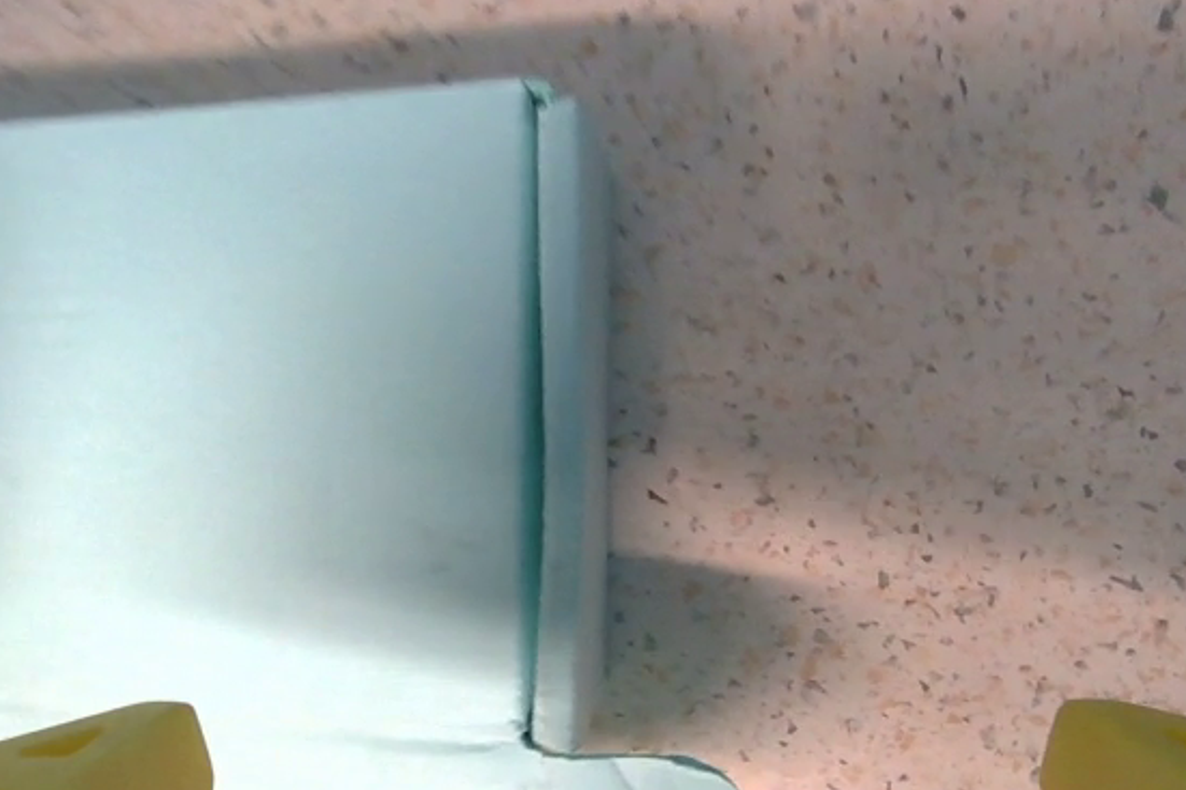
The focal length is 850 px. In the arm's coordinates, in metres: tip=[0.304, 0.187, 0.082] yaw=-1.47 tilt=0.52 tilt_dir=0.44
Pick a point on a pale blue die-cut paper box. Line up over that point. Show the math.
Pale blue die-cut paper box: pixel (265, 358)
Going straight down, the gripper lands at: (691, 616)
Error right in the image ~ -0.066 m
Error up in the image ~ 0.048 m
Image right, in the arm's axes = (cos(yaw), sin(yaw)) = (cos(-1.47), sin(-1.47)) = (0.101, -0.995)
Image up, in the arm's axes = (-sin(yaw), cos(yaw)) = (0.995, 0.101)
Move = error right * image right + error up * image up = -0.066 * (0.101, -0.995) + 0.048 * (0.995, 0.101) = (0.041, 0.071) m
Target = tip + move = (0.304, 0.187) + (0.041, 0.071) = (0.345, 0.258) m
Length of the move = sqrt(0.041**2 + 0.071**2) = 0.082 m
Lined up before the move (within 0.02 m)? 0.082 >= 0.02, so no
